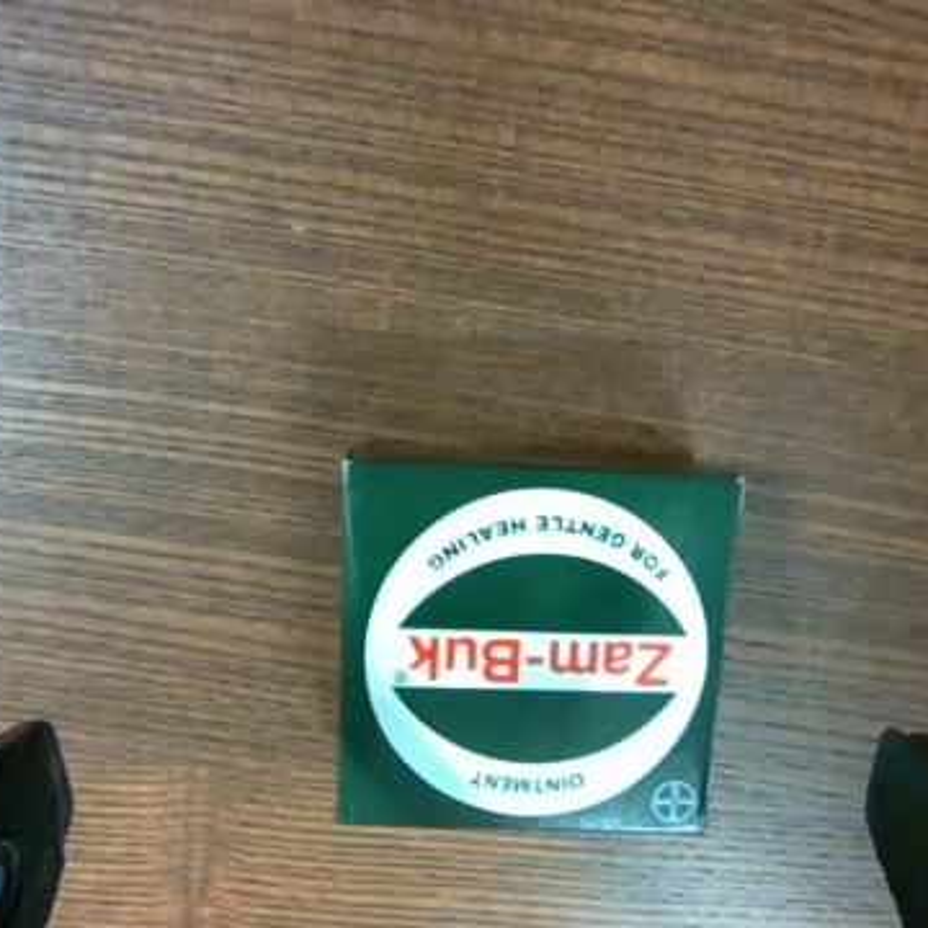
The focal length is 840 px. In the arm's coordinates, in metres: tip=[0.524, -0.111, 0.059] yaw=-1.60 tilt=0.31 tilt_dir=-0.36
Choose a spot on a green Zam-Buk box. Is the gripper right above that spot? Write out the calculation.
Green Zam-Buk box: at (540, 640)
Spot straight below the gripper: (464, 643)
Error right in the picture ≈ 0.012 m
Error up in the picture ≈ 0.000 m
Picture right, in the arm's axes = (cos(yaw), sin(yaw)) = (cos(-1.60), sin(-1.60)) = (-0.029, -1.000)
Picture up, in the arm's axes = (-sin(yaw), cos(yaw)) = (1.000, -0.029)
Move = error right × picture right + error up × picture up = 0.012 × (-0.029, -1.000) + 0.000 × (1.000, -0.029) = (0.000, -0.012) m
New position = tip + move = (0.524, -0.111) + (0.000, -0.012) = (0.524, -0.123) m
Distance to move = √(0.000² + (-0.012)²) = 0.012 m
Lined up (within 0.02 m)? 0.012 < 0.02, so yes
